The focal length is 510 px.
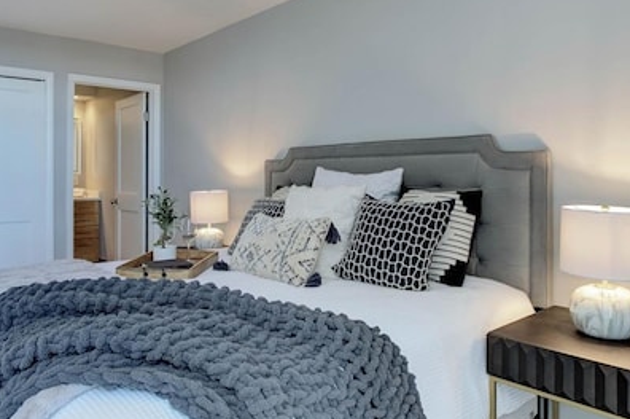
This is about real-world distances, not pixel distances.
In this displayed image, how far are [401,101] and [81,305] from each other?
2006 millimetres

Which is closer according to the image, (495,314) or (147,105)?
(495,314)

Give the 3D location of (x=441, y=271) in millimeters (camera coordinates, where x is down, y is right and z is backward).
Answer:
(262, 533, -2175)

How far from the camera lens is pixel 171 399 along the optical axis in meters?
1.00

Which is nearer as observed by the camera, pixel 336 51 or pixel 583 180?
pixel 583 180

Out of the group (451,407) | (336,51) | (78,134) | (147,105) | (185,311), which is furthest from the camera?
(78,134)

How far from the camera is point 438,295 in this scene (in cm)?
199

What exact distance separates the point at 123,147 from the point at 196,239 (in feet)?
7.21

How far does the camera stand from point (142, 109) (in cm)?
482

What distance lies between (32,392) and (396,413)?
2.88ft

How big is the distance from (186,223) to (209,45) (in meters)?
1.62

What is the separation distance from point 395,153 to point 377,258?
786 millimetres

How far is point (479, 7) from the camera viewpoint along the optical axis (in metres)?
2.47

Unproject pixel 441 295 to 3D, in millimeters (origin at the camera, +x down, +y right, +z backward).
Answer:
(332, 487, -1992)

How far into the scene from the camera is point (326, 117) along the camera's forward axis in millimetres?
3228

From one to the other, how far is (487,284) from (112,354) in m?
1.63

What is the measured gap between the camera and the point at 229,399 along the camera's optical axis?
1.04m

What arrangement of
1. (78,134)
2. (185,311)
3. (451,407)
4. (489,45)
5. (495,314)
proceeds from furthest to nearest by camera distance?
(78,134) > (489,45) > (495,314) > (451,407) > (185,311)

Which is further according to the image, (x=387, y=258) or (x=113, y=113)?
(x=113, y=113)

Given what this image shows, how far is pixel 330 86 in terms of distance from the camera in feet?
10.5

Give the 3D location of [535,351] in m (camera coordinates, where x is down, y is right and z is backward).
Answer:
(0.47, 0.73, -1.72)

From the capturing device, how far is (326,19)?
10.5 ft

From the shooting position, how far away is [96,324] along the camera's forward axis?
122 cm
